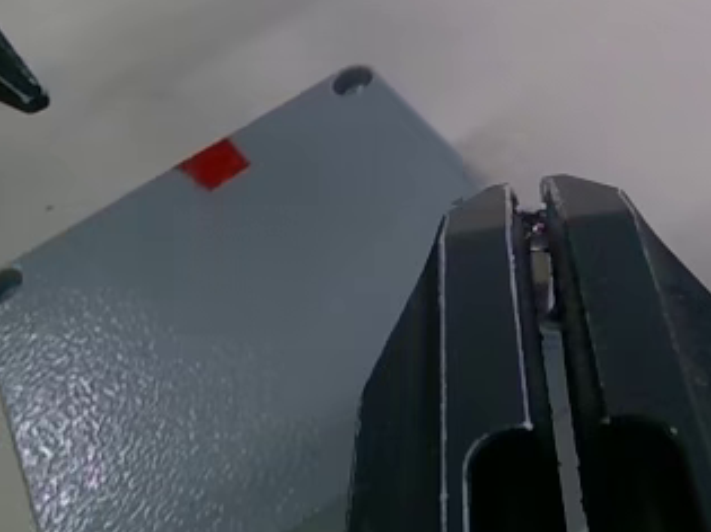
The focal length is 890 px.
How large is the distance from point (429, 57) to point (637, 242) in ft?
0.532

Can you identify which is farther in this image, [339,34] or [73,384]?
[339,34]

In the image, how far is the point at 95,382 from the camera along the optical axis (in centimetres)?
13.4

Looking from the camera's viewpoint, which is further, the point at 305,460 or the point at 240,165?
the point at 240,165

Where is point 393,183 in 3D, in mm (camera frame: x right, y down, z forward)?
(6, -13, 143)

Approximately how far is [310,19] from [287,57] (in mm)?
17

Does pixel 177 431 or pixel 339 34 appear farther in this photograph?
pixel 339 34

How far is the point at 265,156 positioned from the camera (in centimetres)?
15.5

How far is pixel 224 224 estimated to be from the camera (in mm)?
147

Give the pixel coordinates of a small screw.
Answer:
[538,282]

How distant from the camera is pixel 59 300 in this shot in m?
0.146

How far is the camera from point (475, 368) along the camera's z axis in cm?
6.9

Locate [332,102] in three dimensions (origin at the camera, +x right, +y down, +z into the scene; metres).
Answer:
(-0.004, -0.029, 0.158)

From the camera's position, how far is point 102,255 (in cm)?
14.9

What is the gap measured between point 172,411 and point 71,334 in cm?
2.6

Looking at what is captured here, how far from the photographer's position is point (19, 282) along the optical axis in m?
0.151

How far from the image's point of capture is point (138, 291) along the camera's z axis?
0.142 m

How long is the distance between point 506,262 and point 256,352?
5.5 cm
